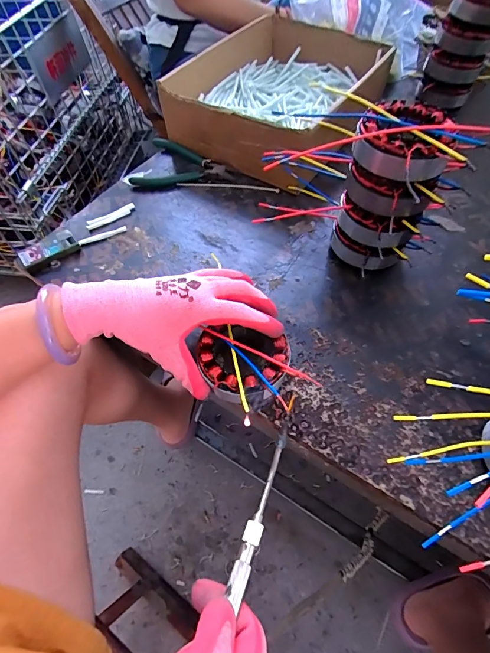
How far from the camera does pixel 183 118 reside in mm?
497

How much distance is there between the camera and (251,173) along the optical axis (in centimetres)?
50.9

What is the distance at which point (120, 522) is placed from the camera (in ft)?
2.561

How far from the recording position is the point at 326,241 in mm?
448

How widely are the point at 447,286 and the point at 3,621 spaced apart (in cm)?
53.9

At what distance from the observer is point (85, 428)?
2.898 ft

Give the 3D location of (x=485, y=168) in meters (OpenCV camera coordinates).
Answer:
(0.363, -0.238, 0.536)

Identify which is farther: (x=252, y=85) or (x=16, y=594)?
(x=252, y=85)

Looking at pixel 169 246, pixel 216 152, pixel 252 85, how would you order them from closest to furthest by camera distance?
pixel 169 246 → pixel 216 152 → pixel 252 85

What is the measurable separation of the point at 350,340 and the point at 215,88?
46.7 centimetres

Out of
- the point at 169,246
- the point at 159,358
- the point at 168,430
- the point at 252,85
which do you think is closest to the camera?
the point at 159,358

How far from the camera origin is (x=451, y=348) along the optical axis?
369 mm

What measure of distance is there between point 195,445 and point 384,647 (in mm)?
527

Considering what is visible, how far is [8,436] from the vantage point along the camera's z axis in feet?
1.011

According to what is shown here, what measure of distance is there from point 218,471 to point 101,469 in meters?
0.279

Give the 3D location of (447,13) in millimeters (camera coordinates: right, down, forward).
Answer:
(315, -485, 550)

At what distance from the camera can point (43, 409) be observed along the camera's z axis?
12.80 inches

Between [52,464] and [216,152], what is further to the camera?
[216,152]

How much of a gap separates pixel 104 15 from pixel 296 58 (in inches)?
24.91

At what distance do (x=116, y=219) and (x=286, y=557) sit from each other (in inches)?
28.45

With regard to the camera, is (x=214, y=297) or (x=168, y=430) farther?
(x=168, y=430)

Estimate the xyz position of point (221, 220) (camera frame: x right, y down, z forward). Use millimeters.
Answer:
(-31, -139, 467)

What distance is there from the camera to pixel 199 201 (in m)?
0.486
